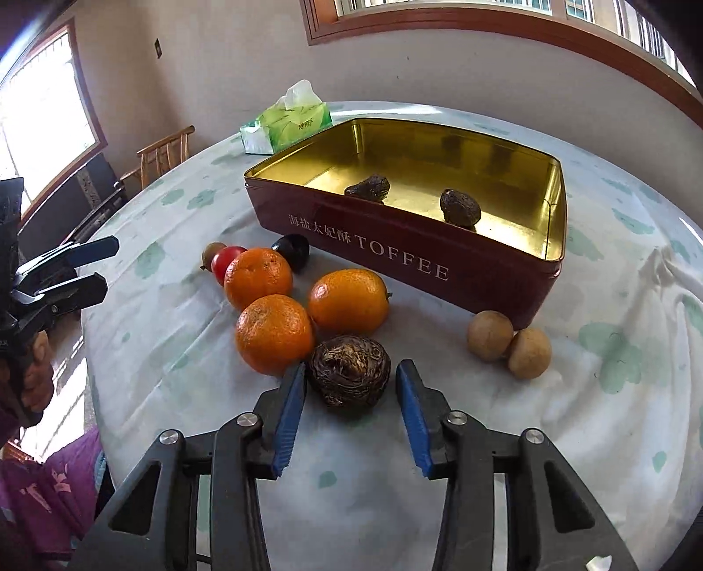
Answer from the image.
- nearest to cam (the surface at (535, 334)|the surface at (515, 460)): The surface at (515, 460).
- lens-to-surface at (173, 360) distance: 150 mm.
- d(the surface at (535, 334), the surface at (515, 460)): 67 mm.
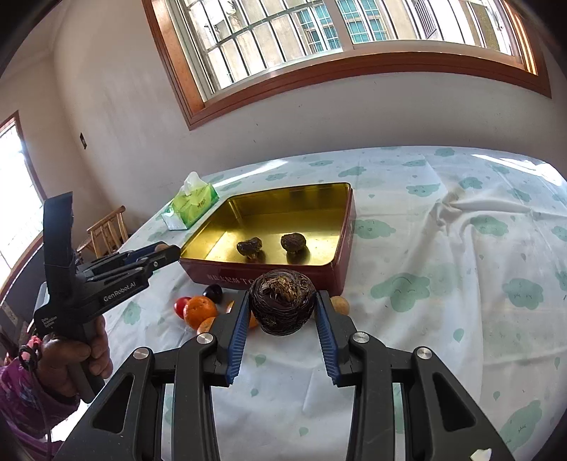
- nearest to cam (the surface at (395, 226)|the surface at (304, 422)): The surface at (304, 422).
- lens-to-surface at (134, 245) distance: 537 mm.
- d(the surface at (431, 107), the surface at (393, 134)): 166 mm.
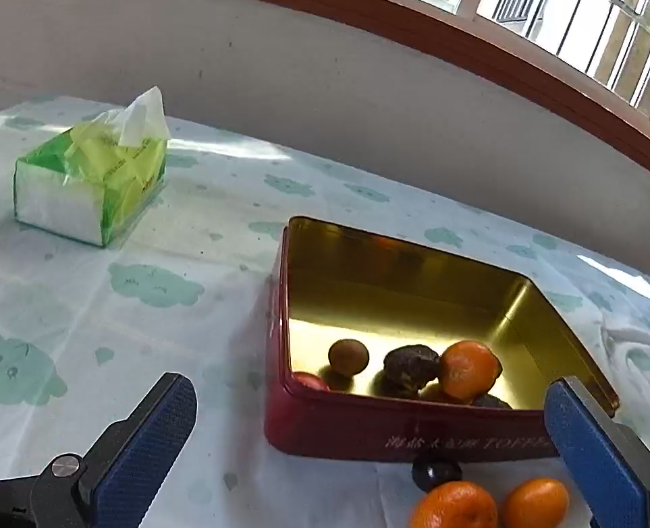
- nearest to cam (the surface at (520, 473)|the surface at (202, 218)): The surface at (520, 473).
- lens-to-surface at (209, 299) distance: 283 mm.
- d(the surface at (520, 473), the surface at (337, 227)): 226 mm.
